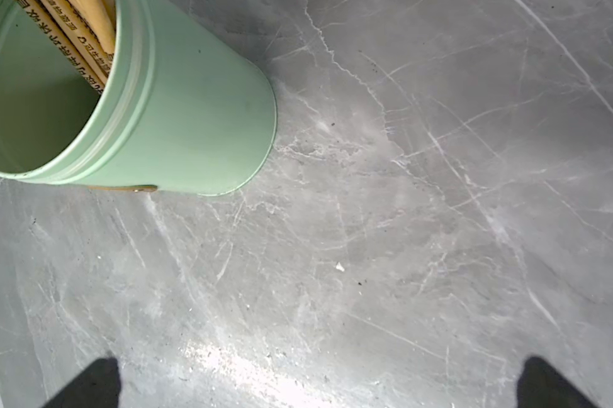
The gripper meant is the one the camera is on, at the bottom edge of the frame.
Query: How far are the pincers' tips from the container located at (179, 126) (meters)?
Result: 0.146
